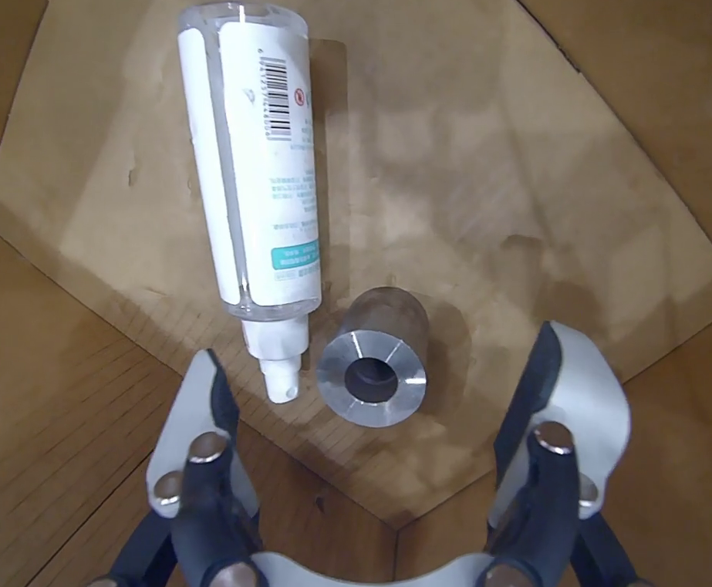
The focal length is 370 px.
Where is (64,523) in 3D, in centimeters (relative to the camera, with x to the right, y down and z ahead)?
(-10.4, 8.2, 12.9)

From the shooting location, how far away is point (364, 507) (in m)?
0.216

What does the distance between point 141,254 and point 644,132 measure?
0.212 m

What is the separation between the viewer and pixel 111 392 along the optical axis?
175 mm

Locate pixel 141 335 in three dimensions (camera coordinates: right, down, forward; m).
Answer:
(-0.112, 0.024, 0.200)

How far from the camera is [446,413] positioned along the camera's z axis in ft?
0.601

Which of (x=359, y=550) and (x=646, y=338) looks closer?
(x=646, y=338)

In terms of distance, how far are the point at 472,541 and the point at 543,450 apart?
130 mm

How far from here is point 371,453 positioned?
0.201m

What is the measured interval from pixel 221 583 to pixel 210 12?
0.135 metres

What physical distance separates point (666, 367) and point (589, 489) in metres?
0.114

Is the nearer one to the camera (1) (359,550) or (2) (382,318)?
(2) (382,318)

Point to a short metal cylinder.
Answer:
(377,361)

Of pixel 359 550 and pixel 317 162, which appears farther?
pixel 359 550

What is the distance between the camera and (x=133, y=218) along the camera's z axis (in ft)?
0.580

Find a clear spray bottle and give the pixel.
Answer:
(255, 170)

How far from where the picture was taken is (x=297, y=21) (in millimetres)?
118

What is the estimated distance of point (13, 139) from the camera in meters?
0.174

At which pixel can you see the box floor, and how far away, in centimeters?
(492, 170), 14.1 centimeters

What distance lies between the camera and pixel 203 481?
7.4cm
